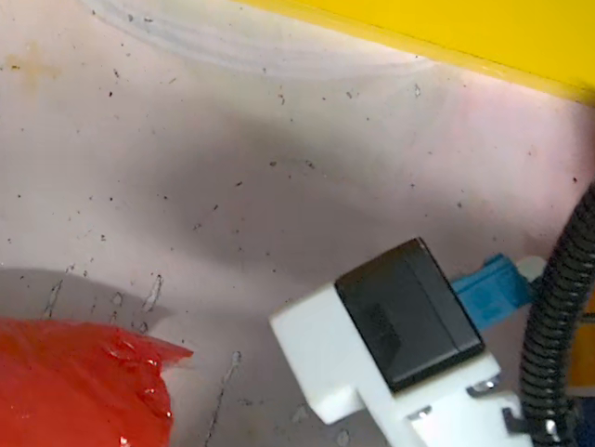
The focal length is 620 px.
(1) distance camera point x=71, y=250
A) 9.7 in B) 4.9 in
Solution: A) 9.7 in
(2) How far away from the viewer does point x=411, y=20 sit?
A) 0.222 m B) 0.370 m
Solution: B) 0.370 m
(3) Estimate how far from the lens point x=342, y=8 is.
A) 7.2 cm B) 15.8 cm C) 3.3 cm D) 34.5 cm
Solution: D) 34.5 cm
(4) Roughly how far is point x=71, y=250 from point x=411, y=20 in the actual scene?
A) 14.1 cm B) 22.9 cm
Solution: B) 22.9 cm
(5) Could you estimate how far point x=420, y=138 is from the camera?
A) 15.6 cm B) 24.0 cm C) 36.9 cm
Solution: C) 36.9 cm
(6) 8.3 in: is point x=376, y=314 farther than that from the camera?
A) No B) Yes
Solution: A) No
